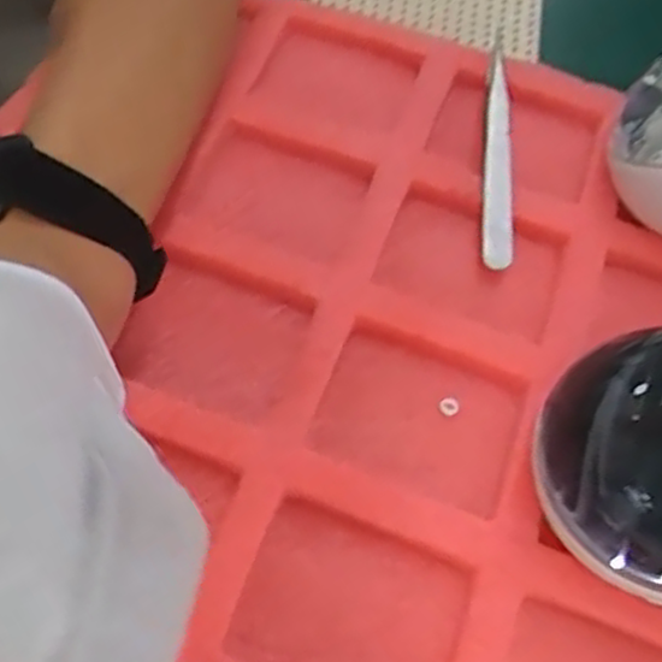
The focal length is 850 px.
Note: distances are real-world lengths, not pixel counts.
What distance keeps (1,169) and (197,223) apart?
0.309 ft

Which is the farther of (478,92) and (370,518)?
(478,92)

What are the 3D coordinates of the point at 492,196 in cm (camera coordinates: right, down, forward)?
(6.3, -5.3, 34.3)

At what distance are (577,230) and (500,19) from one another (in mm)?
151

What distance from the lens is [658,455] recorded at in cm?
25.0

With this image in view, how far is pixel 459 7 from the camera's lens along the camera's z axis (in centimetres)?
44.8

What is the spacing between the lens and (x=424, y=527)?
275 mm

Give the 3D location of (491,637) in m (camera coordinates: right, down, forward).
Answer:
(0.046, 0.089, 0.256)

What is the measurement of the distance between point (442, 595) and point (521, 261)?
0.453ft

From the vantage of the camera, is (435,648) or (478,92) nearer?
(435,648)

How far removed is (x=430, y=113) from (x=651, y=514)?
7.70 inches

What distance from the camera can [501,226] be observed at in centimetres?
33.4

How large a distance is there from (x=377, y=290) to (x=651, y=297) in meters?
0.106

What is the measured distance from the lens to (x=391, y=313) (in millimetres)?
307

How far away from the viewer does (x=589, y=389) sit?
25.9 cm

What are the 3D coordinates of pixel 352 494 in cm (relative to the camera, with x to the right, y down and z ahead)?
(0.7, 5.4, 28.5)

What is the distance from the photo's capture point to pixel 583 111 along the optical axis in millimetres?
380

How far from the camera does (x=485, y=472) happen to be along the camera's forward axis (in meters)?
0.293

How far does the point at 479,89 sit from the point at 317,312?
0.449ft

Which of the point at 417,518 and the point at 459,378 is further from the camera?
the point at 459,378

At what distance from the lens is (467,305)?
317mm

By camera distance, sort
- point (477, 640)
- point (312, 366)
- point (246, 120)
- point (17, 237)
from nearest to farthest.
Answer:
point (17, 237) < point (477, 640) < point (312, 366) < point (246, 120)

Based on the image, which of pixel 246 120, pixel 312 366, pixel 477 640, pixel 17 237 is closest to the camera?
pixel 17 237
